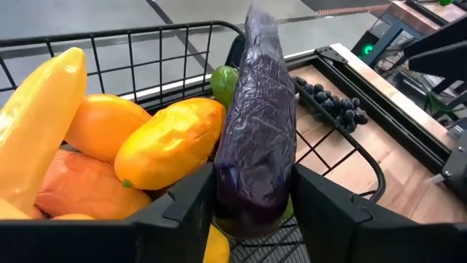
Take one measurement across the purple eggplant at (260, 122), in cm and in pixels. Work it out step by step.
Actual span ≈ 3.1 cm
Endpoints: (227, 117), (296, 129)
Apparent span = sqrt((296 - 227)^2 + (129 - 117)^2) = 70 px
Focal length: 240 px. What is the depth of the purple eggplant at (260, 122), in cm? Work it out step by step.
Depth = focal length * actual span / apparent span = 240 * 3.1 / 70 = 10.6 cm
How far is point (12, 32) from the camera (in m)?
1.37
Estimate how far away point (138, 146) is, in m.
0.16
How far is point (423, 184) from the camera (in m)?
0.39
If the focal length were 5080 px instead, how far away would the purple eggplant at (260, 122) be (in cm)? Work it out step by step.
Depth = focal length * actual span / apparent span = 5080 * 3.1 / 70 = 225.0 cm
